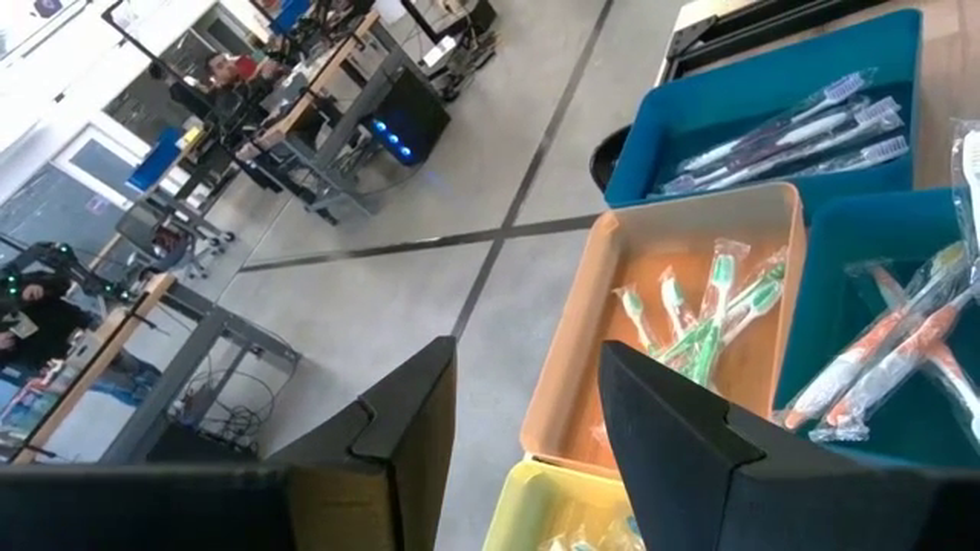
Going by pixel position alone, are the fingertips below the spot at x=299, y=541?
no

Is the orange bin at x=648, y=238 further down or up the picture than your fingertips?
up

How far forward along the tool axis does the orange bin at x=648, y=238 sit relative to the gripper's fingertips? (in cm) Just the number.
39.8

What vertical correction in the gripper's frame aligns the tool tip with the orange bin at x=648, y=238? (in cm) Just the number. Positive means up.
-7.8

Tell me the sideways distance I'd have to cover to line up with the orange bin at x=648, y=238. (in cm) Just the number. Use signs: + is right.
14.9

